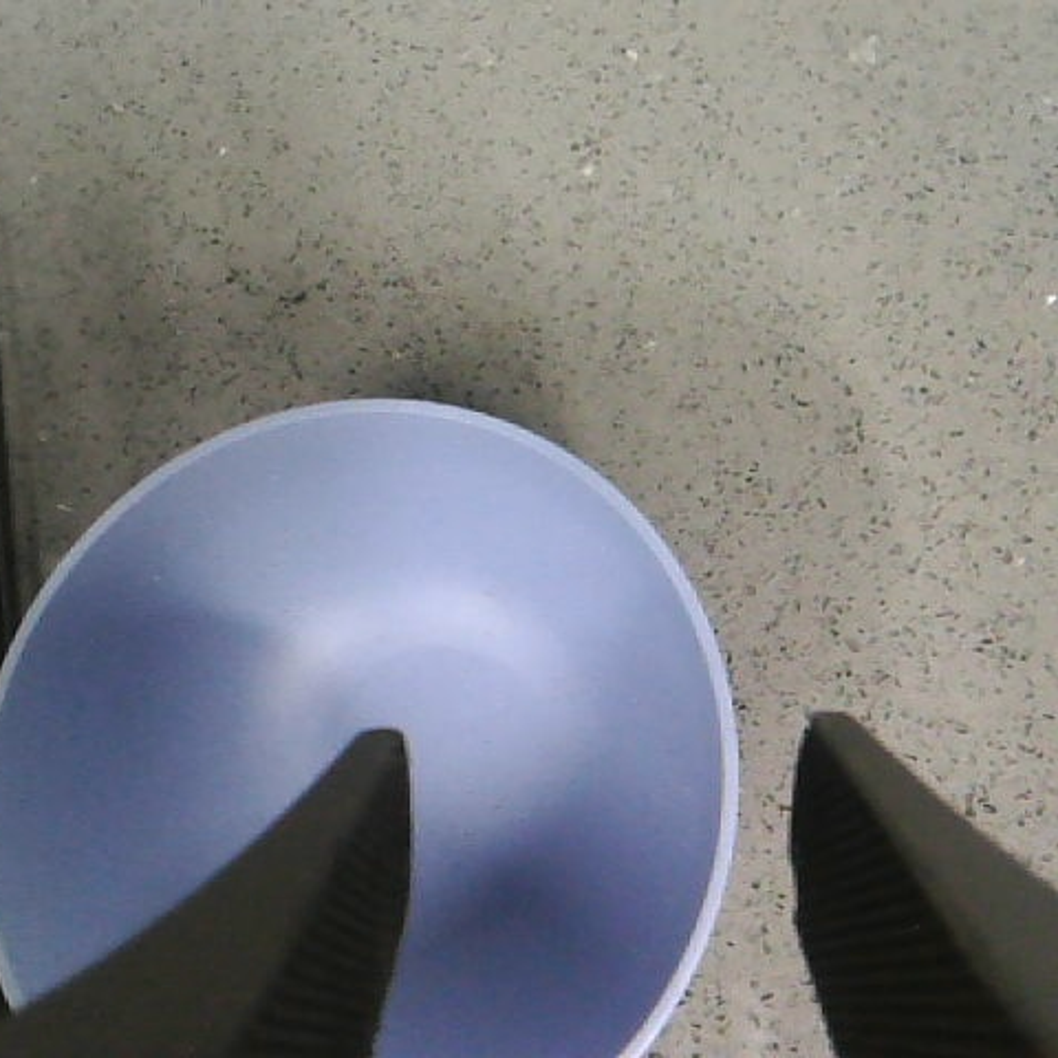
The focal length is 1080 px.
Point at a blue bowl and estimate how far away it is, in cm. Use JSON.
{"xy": [333, 571], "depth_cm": 27.7}
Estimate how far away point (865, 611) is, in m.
0.283
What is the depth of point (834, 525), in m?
0.290
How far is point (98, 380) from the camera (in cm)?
32.1
